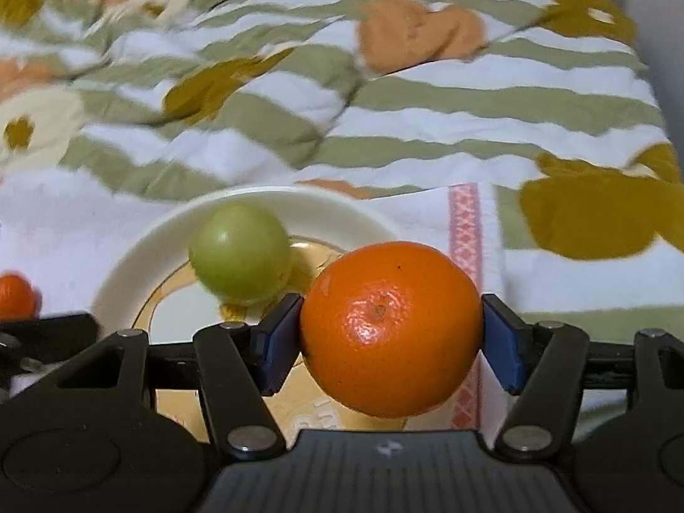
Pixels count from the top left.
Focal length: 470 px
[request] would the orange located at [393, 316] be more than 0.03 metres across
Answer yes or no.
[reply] yes
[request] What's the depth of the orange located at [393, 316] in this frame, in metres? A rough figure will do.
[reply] 0.11
